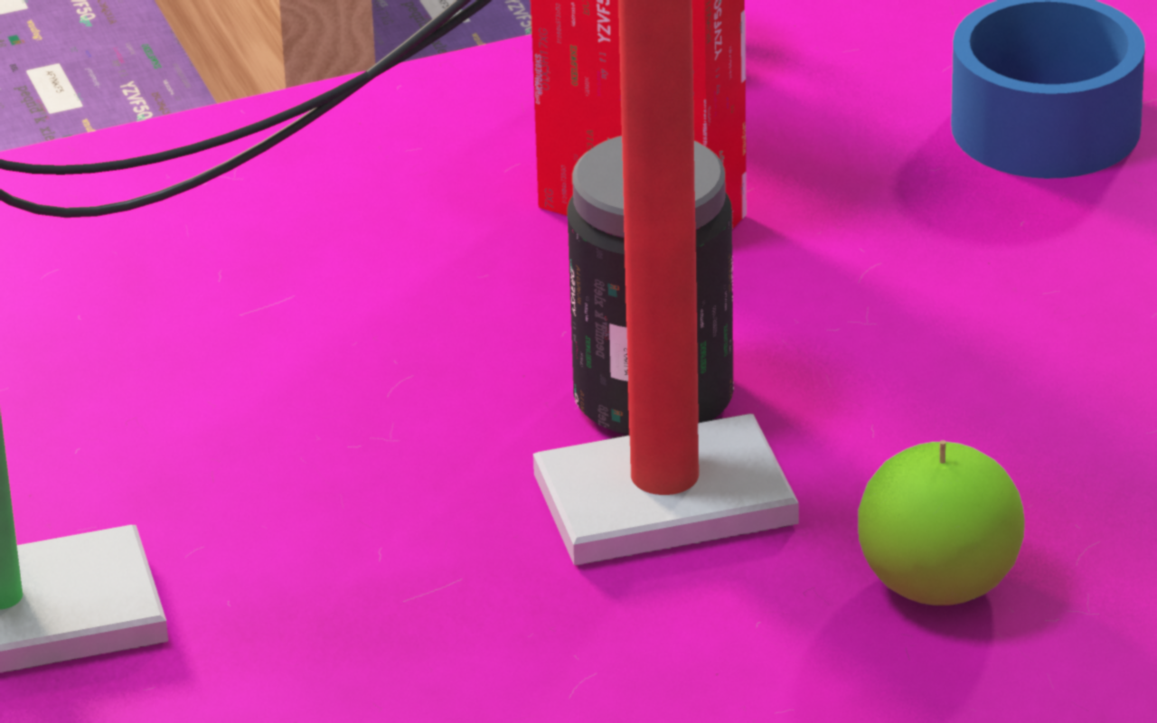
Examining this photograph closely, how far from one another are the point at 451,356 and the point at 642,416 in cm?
16.2

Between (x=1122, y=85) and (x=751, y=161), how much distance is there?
0.594 ft

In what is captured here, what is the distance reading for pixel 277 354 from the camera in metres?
2.154

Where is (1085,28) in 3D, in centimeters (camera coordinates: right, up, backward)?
(24.6, 16.2, -229.8)

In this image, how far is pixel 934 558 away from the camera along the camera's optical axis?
1.953 metres

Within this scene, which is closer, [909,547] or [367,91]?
[909,547]

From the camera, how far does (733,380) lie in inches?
83.00

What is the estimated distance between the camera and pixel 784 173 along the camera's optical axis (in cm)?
226.6

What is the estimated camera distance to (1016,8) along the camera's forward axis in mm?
2296

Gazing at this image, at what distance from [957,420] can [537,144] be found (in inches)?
10.24

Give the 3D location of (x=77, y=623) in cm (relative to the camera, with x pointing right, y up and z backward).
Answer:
(-20.9, -10.9, -197.3)

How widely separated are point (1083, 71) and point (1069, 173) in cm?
7.9

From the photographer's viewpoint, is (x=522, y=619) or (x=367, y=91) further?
(x=367, y=91)

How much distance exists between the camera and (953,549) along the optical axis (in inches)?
76.82

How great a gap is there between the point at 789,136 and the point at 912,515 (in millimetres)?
382

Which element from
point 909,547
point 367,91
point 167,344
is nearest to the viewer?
point 909,547

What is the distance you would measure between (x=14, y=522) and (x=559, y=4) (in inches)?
15.08

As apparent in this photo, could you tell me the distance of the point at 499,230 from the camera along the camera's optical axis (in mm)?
2232

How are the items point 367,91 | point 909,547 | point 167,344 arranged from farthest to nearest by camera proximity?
1. point 367,91
2. point 167,344
3. point 909,547

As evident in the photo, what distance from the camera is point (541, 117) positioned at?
2214 mm

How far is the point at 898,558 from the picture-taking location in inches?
77.14

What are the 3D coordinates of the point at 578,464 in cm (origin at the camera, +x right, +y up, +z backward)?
(0.0, -4.5, -205.5)

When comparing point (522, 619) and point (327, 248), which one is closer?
point (522, 619)
